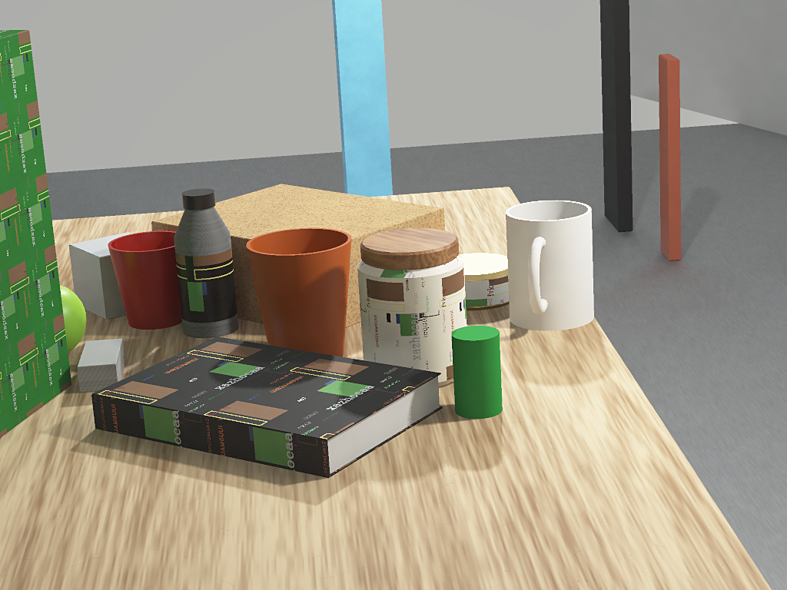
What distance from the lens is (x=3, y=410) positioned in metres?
1.314

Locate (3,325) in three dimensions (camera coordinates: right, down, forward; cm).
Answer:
(-30.9, 2.4, 131.0)

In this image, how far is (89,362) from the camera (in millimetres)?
1406

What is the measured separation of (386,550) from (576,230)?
48.5 cm

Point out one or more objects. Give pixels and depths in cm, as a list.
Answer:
- mug [549, 265]: 147.4 cm
- cup [303, 287]: 140.0 cm

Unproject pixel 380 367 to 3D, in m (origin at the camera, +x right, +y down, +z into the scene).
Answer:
(-0.011, 0.058, 1.331)

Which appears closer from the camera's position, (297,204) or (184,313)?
(184,313)

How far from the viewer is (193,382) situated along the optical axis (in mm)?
1321

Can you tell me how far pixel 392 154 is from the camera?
19.449 feet

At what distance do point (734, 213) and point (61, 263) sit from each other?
3.324 meters

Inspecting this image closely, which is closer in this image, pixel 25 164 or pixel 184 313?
pixel 25 164

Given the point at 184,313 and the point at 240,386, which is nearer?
the point at 240,386

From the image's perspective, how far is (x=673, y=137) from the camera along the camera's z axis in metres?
4.304

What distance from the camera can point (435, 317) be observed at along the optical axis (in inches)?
52.87

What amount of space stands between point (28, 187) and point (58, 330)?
0.130m

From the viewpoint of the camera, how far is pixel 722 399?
340.1 cm

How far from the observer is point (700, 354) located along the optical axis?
367.3 cm

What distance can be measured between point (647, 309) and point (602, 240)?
66.2 centimetres
